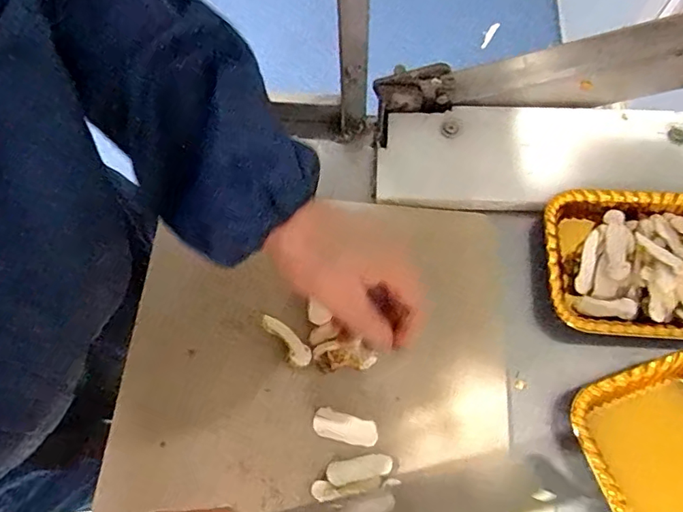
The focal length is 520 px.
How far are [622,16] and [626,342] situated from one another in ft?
0.904

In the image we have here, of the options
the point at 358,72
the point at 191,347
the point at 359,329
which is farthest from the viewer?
the point at 358,72

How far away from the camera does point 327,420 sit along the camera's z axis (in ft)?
1.235

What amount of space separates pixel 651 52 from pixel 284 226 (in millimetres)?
350

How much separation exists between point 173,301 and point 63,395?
0.468ft

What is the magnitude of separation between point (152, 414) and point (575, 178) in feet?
1.318

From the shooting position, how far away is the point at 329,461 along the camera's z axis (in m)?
0.368

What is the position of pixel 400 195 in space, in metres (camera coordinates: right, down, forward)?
(0.052, -0.054, 0.462)

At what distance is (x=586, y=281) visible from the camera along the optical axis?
426 mm

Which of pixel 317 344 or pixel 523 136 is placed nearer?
pixel 317 344

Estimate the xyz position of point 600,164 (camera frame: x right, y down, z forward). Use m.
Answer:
(0.233, -0.082, 0.465)

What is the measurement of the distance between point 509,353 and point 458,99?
235 millimetres

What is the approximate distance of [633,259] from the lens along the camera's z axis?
0.417m

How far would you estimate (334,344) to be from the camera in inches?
15.38

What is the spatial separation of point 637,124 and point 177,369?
456 mm

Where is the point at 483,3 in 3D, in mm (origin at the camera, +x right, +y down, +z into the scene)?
(138, -245, 501)

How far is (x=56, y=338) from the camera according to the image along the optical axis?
0.798ft

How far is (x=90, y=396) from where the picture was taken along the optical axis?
417 mm

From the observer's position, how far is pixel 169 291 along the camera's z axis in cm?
39.8

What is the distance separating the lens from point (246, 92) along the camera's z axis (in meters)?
0.289

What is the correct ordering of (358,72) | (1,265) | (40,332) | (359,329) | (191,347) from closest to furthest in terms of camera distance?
(1,265)
(40,332)
(359,329)
(191,347)
(358,72)

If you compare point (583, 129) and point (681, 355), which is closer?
point (681, 355)

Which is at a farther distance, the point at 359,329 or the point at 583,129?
the point at 583,129
